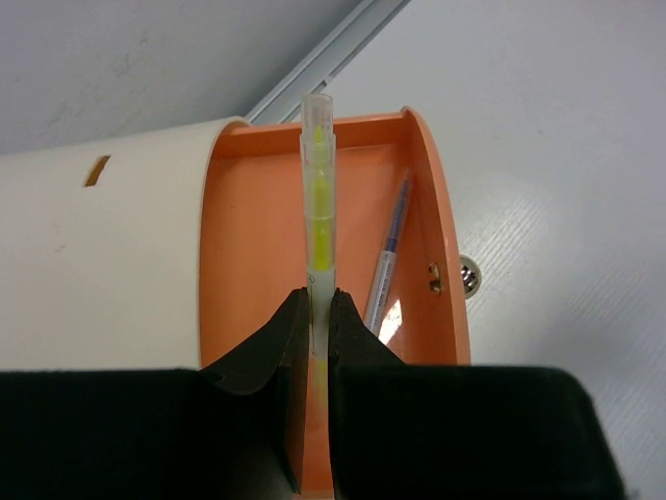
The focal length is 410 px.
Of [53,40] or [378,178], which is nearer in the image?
[378,178]

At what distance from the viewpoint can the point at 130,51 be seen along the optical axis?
348 mm

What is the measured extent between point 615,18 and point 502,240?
0.29 metres

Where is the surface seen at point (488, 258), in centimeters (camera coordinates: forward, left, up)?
(40.0, -14.9, -0.8)

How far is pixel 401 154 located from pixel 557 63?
0.32 metres

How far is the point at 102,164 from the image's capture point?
19.1 centimetres

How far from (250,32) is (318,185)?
0.36 metres

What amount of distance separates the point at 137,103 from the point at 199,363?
327 mm

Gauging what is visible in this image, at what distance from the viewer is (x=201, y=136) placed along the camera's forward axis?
0.632 feet

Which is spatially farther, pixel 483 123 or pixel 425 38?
pixel 425 38

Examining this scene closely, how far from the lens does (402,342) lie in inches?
8.24

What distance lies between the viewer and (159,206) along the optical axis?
171 millimetres

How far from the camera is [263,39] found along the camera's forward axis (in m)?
0.45

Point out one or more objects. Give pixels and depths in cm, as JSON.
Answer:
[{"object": "blue pen", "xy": [386, 259], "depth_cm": 22.2}, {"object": "thin yellow pen", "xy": [318, 198], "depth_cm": 14.3}, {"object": "cream-white round cabinet", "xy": [94, 259], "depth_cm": 16.6}]

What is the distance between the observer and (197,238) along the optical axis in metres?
0.16

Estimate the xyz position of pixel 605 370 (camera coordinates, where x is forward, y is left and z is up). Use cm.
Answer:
(36.4, -24.2, -10.8)

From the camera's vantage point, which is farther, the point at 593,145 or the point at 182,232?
the point at 593,145

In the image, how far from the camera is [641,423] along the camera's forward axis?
1.151 ft
